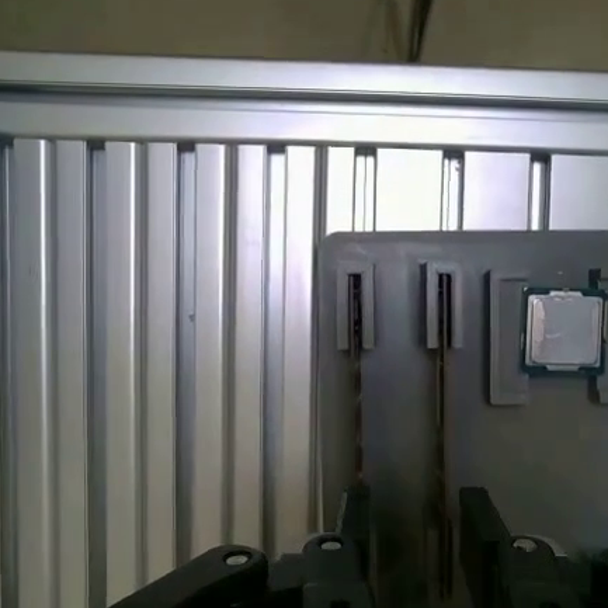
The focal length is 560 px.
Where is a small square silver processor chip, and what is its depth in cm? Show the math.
Location: (565, 319)
Edge pixels: (563, 370), (565, 290)
Apparent span = √((565 - 563)² + (370 - 290)²) = 80 px
Real span ≈ 3.4 cm
Depth = focal length × real span / apparent span = 560 × 3.4 / 80 = 23.8 cm
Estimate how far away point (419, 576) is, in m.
0.248
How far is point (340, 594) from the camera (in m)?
0.091
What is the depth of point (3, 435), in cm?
24.6
